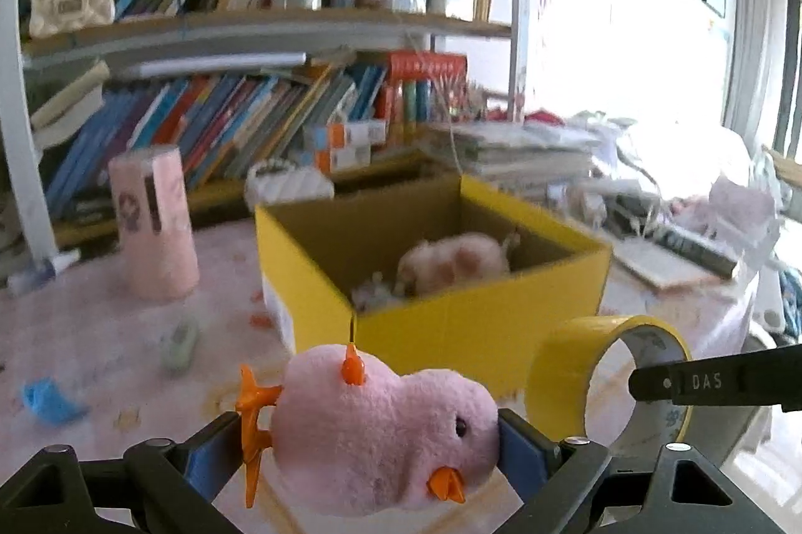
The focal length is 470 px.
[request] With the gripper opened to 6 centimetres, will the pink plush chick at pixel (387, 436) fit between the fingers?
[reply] Yep.
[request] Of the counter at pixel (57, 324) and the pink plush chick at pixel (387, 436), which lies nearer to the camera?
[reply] The pink plush chick.
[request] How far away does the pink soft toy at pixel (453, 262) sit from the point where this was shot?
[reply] About 40.8 centimetres.
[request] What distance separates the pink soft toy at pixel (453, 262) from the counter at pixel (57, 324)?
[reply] About 44.2 centimetres.
